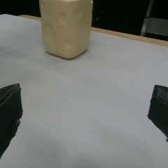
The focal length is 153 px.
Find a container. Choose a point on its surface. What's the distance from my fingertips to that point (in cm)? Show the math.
Where the fingertips would meet: pixel (81, 92), depth ≈ 11.2 cm
Container: pixel (66, 29), depth ≈ 26.9 cm
Forward = object depth − fingertip depth = 26.9 − 11.2 = 15.7 cm
Right of the fingertips ≈ -1.4 cm
Down from the fingertips ≈ -10.3 cm
Distance = √(forward² + right² + down²) = √(15.7² + (-1.4)² + (-10.3)²) = 18.8 cm
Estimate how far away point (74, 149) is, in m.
0.16
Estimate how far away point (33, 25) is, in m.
0.51
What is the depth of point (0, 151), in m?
0.07
